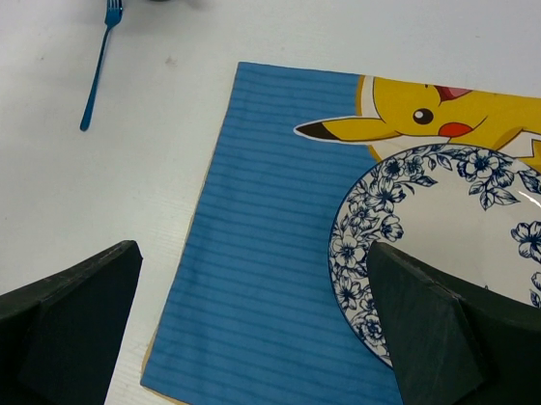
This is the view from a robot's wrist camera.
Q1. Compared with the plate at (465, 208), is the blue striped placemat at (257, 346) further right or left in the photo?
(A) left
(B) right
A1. A

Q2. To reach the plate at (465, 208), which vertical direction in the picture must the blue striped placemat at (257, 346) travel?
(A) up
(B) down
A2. A

